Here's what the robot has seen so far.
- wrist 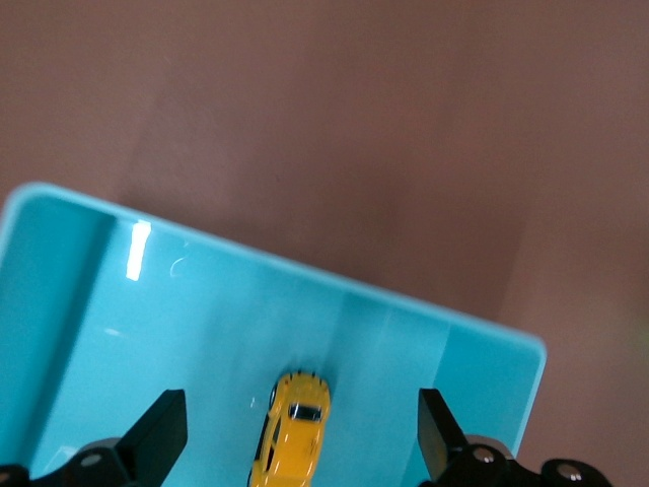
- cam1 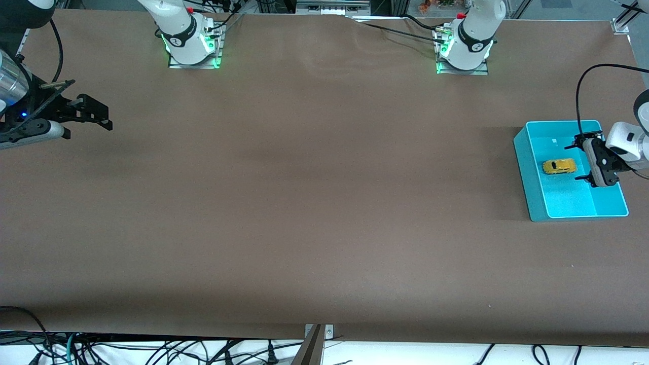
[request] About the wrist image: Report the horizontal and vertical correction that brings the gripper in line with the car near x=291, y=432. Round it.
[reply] 2 cm left, then 8 cm down.
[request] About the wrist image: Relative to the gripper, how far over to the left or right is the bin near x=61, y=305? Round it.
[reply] 17 cm left.
